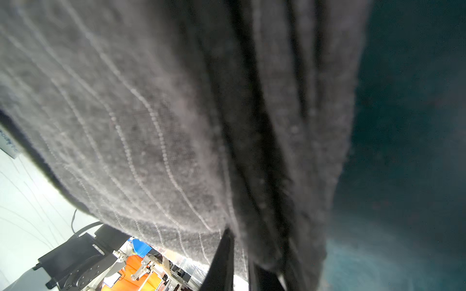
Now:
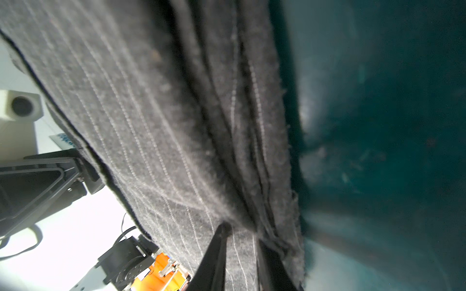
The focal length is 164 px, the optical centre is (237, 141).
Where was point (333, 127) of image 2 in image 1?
moved
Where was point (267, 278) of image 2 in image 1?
on the gripper
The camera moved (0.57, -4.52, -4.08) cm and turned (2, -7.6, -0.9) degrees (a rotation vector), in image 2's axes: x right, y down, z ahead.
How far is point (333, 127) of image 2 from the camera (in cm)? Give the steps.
Match in image 1: it moved, so can't triangulate
Estimated depth ≈ 4.3 cm
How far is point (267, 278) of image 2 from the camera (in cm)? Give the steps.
Match in image 1: it moves with the camera, so can't triangulate
Estimated depth ≈ 6.0 cm
